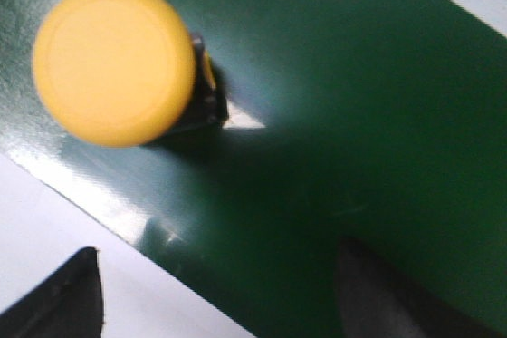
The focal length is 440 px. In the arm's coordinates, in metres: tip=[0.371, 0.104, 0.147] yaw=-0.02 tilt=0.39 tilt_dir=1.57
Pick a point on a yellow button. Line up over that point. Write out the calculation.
Yellow button: pixel (113, 59)
Spot straight below the gripper: (225, 239)
Error right in the picture ≈ -0.022 m
Error up in the picture ≈ 0.052 m
Picture right, in the arm's axes = (cos(yaw), sin(yaw)) = (cos(-0.02), sin(-0.02)) = (1.000, -0.020)
Picture up, in the arm's axes = (-sin(yaw), cos(yaw)) = (0.020, 1.000)
Move = error right · picture right + error up · picture up = -0.022 · (1.000, -0.020) + 0.052 · (0.020, 1.000) = (-0.021, 0.052) m
Goal = tip + move = (0.371, 0.104) + (-0.021, 0.052) = (0.350, 0.156) m
Distance to move = √((-0.021)² + 0.052²) = 0.056 m
Lined up already (within 0.02 m)? 0.056 ≥ 0.02, so no
